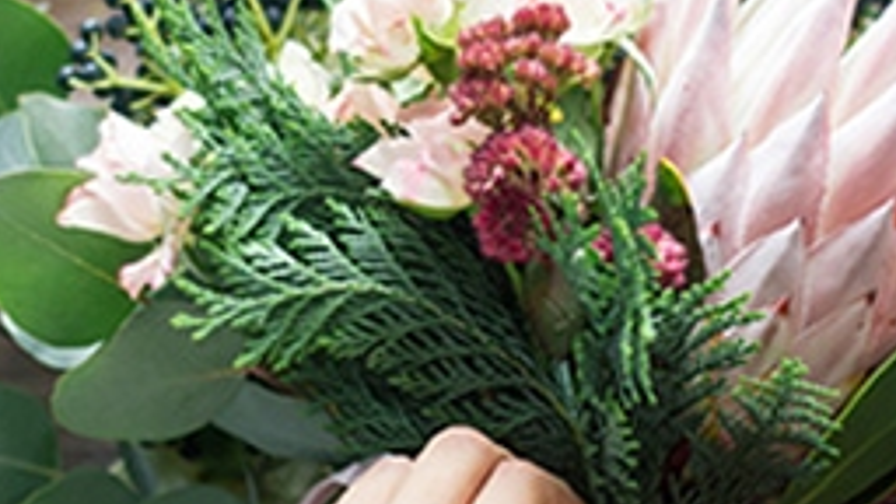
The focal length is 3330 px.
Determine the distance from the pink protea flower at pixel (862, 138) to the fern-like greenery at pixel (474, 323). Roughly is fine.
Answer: It comes to 0.11 m.
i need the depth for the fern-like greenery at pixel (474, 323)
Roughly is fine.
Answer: The depth is 0.88 m.
